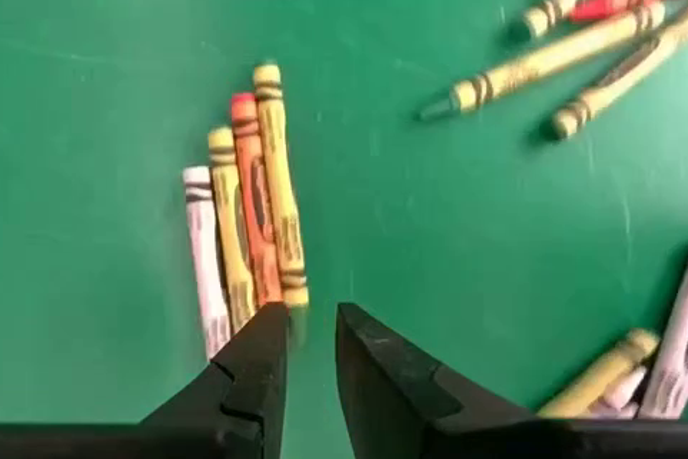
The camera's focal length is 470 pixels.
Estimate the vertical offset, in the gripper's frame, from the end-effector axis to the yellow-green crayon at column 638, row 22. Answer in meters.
0.073 meters up
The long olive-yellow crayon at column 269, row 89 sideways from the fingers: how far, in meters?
0.013 meters to the left
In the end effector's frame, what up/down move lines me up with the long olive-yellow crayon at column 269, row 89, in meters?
0.051 meters up
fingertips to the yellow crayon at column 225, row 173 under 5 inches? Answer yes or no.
yes
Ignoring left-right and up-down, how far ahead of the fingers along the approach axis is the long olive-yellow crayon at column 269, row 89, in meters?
around 0.062 meters
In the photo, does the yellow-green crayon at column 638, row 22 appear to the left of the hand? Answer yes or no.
no
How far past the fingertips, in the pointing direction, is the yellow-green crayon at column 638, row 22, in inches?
around 3.0 inches
